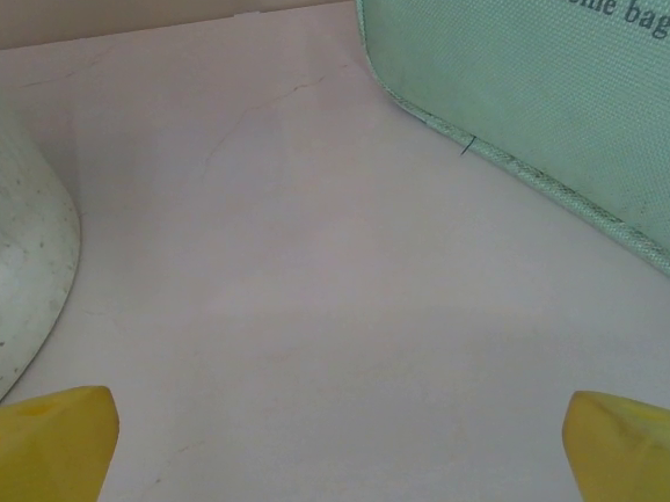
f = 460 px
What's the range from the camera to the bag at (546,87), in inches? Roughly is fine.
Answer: Roughly 7 inches.
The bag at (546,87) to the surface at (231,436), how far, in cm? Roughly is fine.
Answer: approx 17 centimeters
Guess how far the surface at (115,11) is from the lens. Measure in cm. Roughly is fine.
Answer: Approximately 36 centimeters.
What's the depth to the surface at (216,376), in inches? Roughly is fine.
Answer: Roughly 7 inches from the viewpoint.
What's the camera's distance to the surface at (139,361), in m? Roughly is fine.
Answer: Somewhere near 0.18 meters.
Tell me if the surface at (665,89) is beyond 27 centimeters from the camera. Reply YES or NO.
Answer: NO
